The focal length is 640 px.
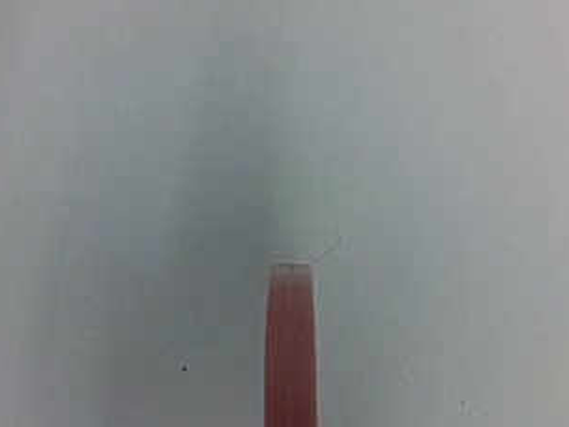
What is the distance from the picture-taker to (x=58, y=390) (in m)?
0.238

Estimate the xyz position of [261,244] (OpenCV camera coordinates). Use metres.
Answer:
(-0.010, 0.013, 0.272)

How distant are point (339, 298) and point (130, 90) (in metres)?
0.137

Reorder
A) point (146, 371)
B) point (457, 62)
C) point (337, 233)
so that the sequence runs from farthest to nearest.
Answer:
point (457, 62) → point (337, 233) → point (146, 371)

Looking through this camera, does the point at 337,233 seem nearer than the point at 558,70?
Yes

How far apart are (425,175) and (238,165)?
3.40 inches

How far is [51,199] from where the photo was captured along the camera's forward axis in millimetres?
270

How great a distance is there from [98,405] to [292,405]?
154 millimetres

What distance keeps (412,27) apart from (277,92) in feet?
0.285

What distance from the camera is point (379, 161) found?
295 millimetres

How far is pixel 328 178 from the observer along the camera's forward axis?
0.288 m

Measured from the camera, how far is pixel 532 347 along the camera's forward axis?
0.267 metres

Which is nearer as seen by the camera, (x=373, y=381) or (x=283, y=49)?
(x=373, y=381)

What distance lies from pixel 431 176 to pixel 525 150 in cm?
5.6

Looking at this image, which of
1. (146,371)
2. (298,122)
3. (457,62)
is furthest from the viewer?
(457,62)

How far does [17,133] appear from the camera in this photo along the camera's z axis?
281mm

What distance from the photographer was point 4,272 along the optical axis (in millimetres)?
254

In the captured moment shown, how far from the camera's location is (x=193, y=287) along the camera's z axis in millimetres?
261

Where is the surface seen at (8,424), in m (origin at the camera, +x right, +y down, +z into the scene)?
(-0.111, 0.081, 0.230)

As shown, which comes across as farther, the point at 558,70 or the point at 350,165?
the point at 558,70

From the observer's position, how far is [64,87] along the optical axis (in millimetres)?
293

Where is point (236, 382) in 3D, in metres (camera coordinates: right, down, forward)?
(-0.019, 0.067, 0.247)

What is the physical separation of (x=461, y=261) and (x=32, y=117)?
0.681ft
